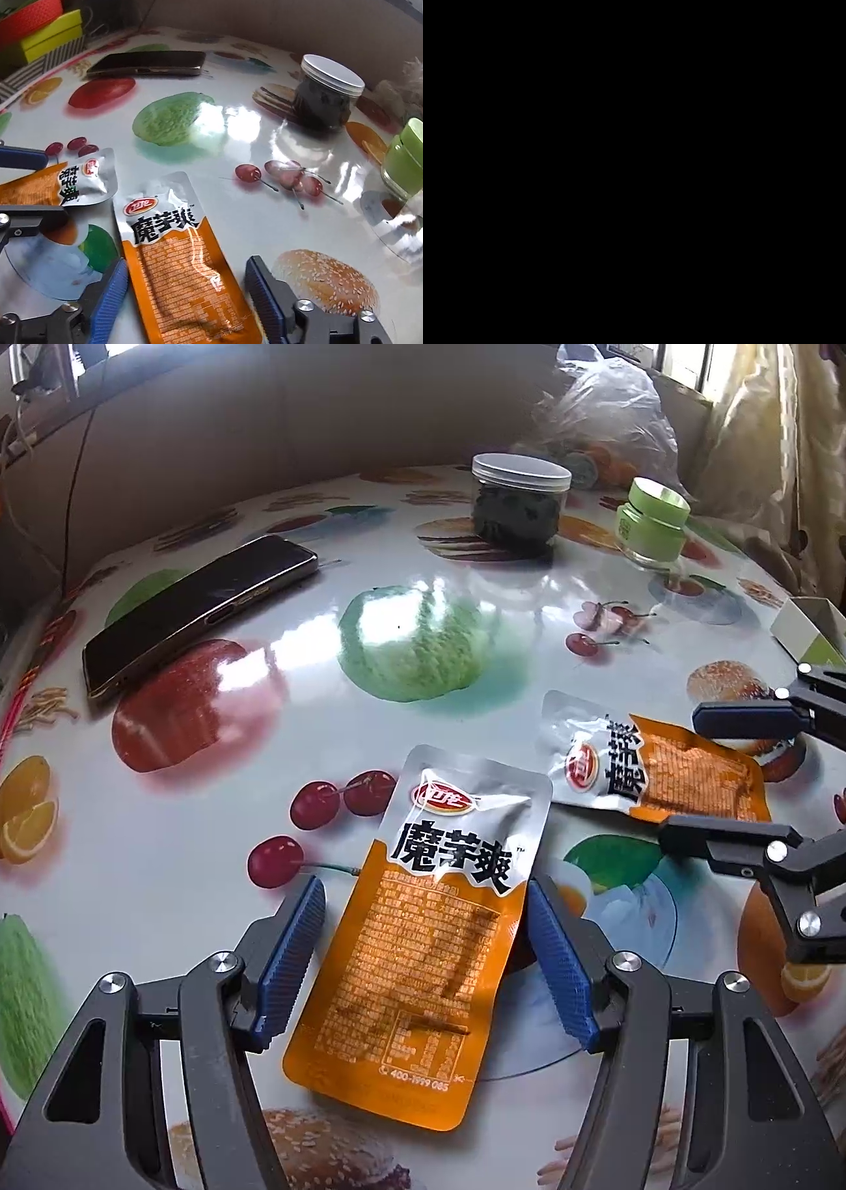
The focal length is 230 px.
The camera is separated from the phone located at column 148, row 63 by 27.0 cm.
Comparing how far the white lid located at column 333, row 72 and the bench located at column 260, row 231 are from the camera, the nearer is the bench.
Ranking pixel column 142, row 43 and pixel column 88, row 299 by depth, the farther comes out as pixel column 142, row 43.
